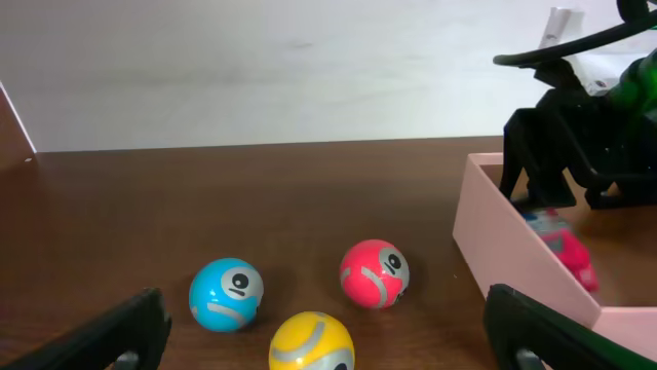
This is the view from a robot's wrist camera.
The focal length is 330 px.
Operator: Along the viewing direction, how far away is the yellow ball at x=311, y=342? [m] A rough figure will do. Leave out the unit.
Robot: 0.21
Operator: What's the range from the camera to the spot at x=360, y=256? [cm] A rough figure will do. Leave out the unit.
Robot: 28
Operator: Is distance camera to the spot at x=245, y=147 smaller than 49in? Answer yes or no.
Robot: yes
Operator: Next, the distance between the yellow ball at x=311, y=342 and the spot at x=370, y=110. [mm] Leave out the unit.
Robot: 458
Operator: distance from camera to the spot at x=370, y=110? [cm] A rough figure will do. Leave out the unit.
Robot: 60
